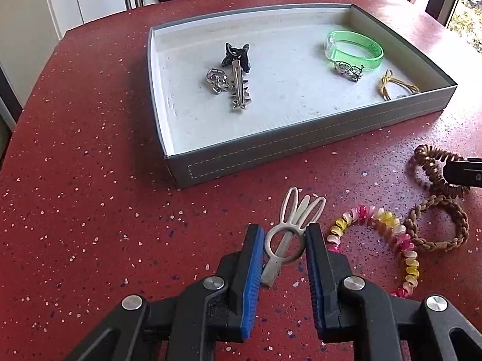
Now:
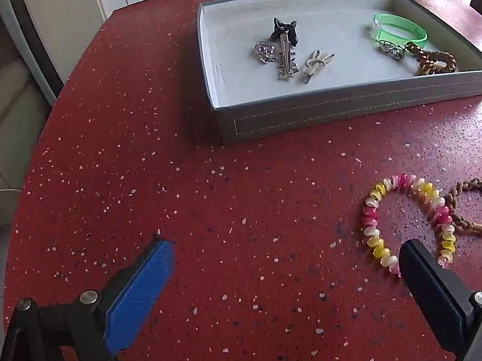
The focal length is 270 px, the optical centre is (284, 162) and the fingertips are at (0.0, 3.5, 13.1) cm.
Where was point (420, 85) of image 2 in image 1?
[377, 111]
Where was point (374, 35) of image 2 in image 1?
[329, 54]
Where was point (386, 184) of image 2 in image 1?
[346, 218]
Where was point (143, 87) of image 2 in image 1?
[96, 122]
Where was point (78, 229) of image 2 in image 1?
[48, 279]
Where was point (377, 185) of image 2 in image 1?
[337, 221]
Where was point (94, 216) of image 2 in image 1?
[62, 265]
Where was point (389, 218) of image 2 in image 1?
[349, 253]
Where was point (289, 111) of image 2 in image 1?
[244, 152]
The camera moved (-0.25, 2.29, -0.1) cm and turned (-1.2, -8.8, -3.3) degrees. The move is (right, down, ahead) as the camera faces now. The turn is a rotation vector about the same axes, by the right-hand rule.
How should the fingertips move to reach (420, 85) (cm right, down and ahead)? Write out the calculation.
Match in image 1: (377, 111)
Lens distortion: too large to triangulate
Estimated depth ~ 19.3 cm
Right of the camera ~ 11.0 cm
Down from the camera ~ -6.2 cm
Offset = (right, down, depth) - fingertips = (11.0, -6.2, 19.3) - (0.0, 3.5, 13.1) = (11.0, -9.7, 6.2) cm
Between the fingers? no
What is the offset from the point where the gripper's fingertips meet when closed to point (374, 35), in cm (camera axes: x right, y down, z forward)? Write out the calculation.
Match in image 1: (329, 54)
Lens distortion: too large to triangulate
Estimated depth ~ 27.4 cm
Right of the camera ~ 10.4 cm
Down from the camera ~ -14.7 cm
Offset = (right, down, depth) - fingertips = (10.4, -14.7, 27.4) - (0.0, 3.5, 13.1) = (10.4, -18.2, 14.3) cm
Between the fingers? no
